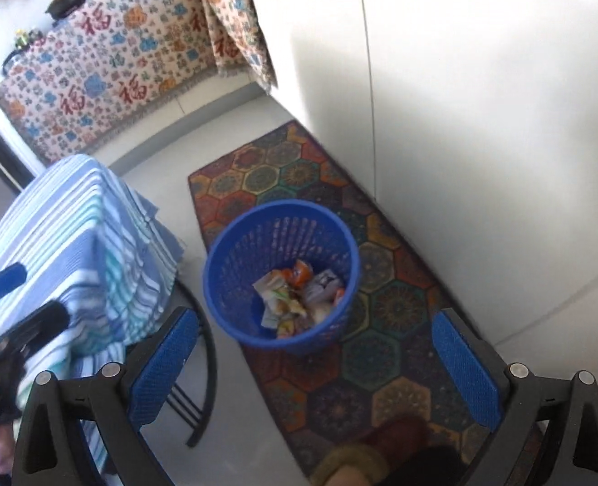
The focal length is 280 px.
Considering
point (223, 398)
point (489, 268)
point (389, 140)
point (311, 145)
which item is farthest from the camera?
point (311, 145)

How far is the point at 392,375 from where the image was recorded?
1.676 ft

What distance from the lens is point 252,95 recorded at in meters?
1.139

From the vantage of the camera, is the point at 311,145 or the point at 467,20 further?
the point at 311,145

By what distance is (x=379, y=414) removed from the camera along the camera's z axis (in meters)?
0.473

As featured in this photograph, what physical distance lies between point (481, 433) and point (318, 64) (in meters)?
0.851

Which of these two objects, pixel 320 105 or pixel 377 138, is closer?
pixel 377 138

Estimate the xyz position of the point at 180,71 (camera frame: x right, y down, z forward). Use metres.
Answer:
(-0.477, -0.663, 0.870)

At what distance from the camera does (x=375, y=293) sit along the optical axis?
609 millimetres

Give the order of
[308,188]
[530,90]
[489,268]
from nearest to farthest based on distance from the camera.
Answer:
[530,90] → [489,268] → [308,188]

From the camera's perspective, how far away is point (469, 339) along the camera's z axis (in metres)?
0.075

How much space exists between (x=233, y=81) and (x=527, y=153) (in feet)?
3.807

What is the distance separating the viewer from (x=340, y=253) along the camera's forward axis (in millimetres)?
494

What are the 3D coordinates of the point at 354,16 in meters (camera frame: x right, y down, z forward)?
(0.072, -0.311, 0.282)

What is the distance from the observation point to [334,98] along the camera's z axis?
19.99 inches

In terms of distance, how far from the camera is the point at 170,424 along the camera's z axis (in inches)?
21.05

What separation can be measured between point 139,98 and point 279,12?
71.7 cm

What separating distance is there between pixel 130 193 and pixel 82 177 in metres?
0.193

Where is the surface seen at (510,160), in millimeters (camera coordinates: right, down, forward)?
(209, -79, 207)

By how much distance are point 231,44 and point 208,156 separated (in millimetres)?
451

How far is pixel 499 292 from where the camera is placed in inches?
12.57

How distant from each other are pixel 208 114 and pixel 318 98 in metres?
0.735
